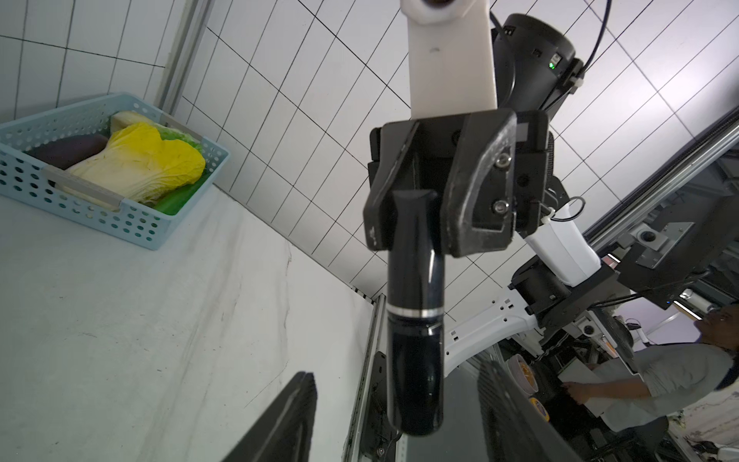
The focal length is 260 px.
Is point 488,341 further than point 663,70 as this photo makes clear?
No

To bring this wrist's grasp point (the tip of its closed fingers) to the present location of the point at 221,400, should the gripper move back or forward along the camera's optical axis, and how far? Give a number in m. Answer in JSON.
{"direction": "forward", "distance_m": 0.256}

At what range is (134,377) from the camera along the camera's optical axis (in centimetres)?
31.1

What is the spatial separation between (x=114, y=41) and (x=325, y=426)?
742 millimetres

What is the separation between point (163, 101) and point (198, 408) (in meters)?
0.653

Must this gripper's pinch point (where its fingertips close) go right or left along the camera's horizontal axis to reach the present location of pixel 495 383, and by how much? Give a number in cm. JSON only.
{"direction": "right", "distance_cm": 3.5}

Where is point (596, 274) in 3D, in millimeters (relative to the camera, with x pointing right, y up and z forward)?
(306, -57, 372)

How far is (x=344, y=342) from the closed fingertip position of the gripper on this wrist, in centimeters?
50.8

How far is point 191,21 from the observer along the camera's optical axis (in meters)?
0.565

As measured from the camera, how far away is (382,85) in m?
0.575

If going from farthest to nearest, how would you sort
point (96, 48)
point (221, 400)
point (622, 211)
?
point (622, 211), point (96, 48), point (221, 400)

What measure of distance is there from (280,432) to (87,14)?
687mm

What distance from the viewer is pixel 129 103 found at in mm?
529

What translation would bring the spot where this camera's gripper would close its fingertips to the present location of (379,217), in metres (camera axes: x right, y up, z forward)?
(-0.001, 0.056, 0.006)

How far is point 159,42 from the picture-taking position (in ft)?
1.796

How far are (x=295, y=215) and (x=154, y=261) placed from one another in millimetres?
337

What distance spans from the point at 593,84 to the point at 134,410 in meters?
0.891

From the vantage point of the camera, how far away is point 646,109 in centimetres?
53.6

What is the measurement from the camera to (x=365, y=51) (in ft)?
1.820

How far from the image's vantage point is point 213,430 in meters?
0.326

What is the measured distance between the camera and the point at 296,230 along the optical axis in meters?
0.732

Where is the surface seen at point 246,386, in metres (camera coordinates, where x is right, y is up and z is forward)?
(-0.201, -0.214, 0.383)

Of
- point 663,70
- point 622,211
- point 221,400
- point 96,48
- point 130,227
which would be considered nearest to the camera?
point 221,400

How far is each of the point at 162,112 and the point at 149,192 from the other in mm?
214

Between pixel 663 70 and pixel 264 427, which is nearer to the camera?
pixel 264 427

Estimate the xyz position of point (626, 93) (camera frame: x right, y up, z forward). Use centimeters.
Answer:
(50.0, 26.8, 53.1)

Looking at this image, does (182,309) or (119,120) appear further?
(119,120)
